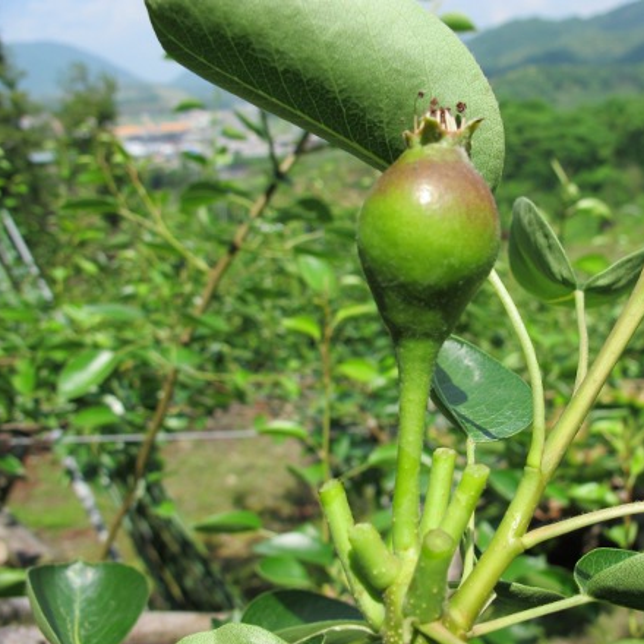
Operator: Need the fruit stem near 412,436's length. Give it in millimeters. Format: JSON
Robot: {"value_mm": 31}
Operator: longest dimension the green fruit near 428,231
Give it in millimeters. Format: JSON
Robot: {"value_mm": 30}
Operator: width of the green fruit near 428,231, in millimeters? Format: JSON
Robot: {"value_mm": 18}
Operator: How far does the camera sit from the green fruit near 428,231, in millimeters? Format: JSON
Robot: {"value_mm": 136}
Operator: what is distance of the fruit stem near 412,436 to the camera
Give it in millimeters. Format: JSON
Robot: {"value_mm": 147}
